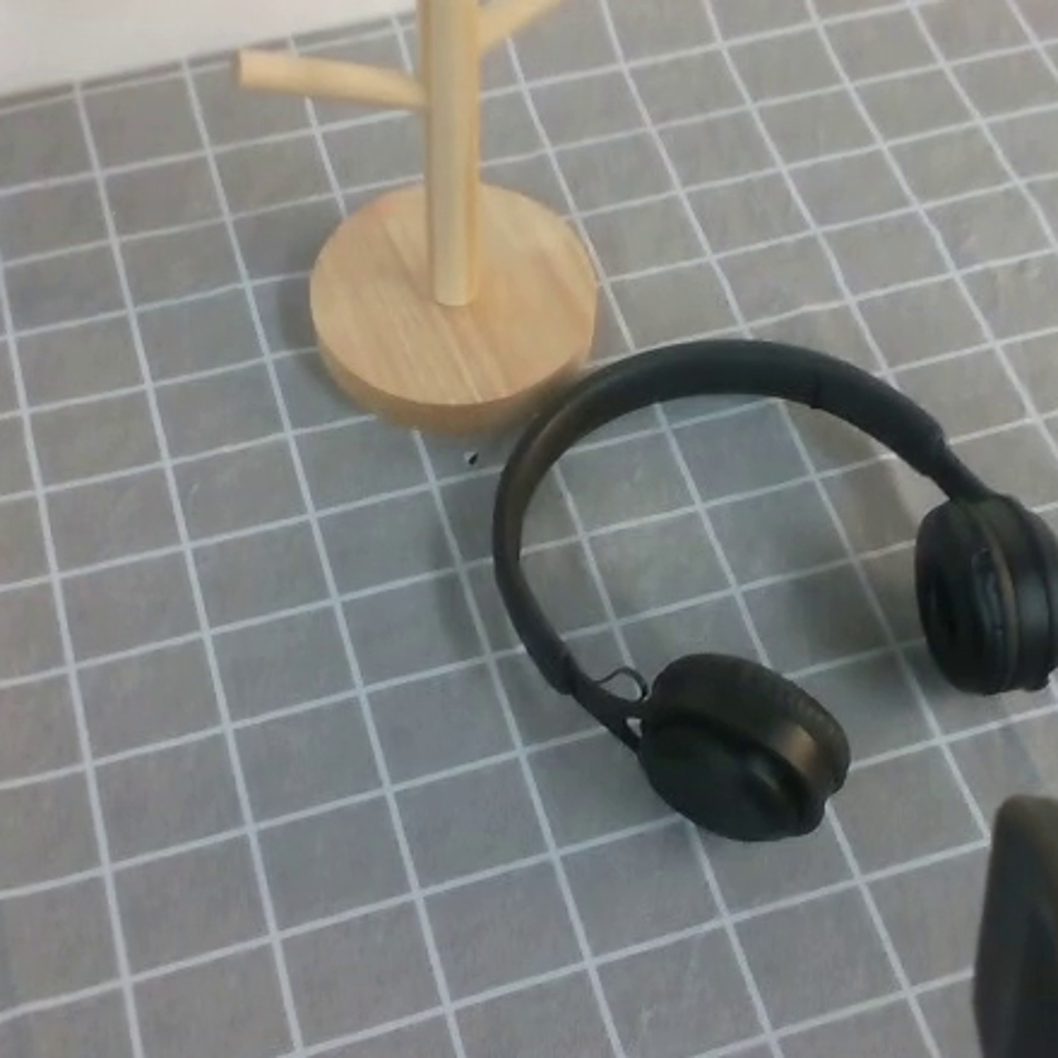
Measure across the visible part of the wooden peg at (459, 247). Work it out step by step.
Real span: about 13.9 cm
Endpoints: (408, 74), (511, 422)
Span in pixels = sqrt((511 - 408)^2 + (422 - 74)^2) = 363 px
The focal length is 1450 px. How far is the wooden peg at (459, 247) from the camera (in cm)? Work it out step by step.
Distance = focal length * real span / span in pixels = 1450 * 13.9 / 363 = 55.5 cm
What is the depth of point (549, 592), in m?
0.543
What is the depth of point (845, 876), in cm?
49.1
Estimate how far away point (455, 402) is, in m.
0.560
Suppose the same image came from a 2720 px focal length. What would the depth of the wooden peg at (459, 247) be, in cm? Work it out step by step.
Distance = focal length * real span / span in pixels = 2720 * 13.9 / 363 = 104.2 cm
